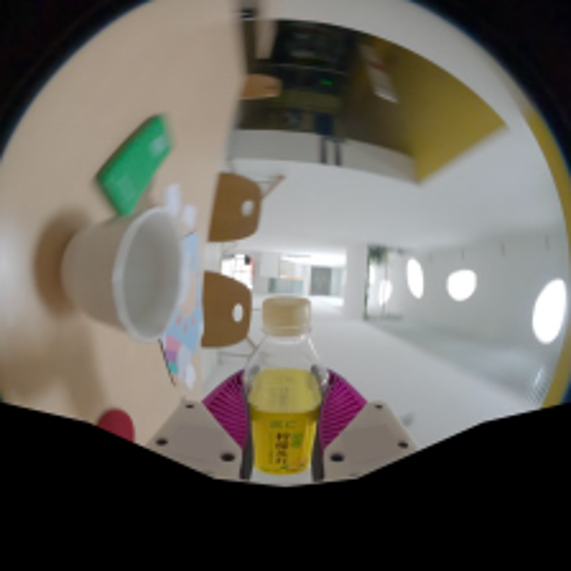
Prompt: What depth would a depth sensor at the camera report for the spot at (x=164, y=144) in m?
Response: 0.22

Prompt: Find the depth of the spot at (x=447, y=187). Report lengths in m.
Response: 2.72

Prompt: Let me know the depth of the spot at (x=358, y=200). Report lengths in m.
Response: 3.90

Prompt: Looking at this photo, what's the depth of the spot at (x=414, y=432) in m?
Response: 1.56

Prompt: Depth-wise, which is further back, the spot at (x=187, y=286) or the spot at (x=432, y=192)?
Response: spot at (x=432, y=192)

